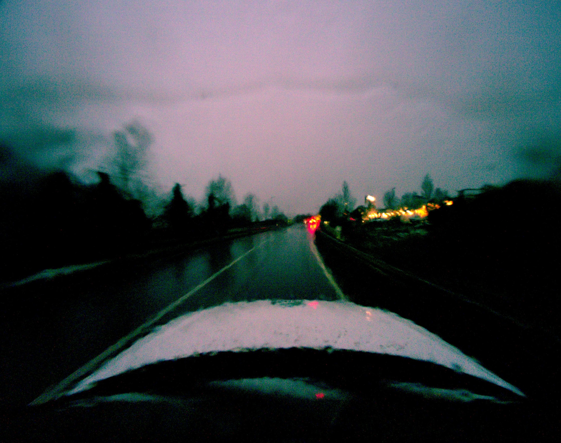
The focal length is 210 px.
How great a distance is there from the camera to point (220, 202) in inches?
1055

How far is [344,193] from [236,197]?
13.7 meters

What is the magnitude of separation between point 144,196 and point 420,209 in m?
42.7

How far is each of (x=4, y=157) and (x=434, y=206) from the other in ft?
173

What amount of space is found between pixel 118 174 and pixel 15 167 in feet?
64.1

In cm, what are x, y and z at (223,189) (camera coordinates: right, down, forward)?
(-780, -383, 2667)

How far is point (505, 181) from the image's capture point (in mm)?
9891

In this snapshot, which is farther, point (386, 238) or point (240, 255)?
point (386, 238)

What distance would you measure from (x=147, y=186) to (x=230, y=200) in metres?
14.9

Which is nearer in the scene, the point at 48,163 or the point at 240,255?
the point at 240,255

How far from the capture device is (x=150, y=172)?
40.9ft

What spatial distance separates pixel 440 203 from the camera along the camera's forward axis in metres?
32.8

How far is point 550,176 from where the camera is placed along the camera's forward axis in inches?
278

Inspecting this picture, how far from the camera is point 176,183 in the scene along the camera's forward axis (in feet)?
183

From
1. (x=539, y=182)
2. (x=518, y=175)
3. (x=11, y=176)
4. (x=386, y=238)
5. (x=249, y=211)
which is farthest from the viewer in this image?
(x=249, y=211)

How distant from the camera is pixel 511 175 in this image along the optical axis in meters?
9.69

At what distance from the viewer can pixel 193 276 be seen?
19.9ft

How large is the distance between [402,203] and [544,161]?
4065cm

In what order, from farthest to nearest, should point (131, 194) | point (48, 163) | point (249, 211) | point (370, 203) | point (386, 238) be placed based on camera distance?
point (370, 203) → point (249, 211) → point (48, 163) → point (386, 238) → point (131, 194)

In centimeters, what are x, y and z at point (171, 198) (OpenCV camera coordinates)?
(-2932, -566, 5465)

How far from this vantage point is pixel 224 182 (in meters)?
26.3

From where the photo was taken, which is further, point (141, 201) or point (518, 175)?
point (141, 201)

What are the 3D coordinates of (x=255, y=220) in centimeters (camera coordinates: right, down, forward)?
(-580, -5, 4186)
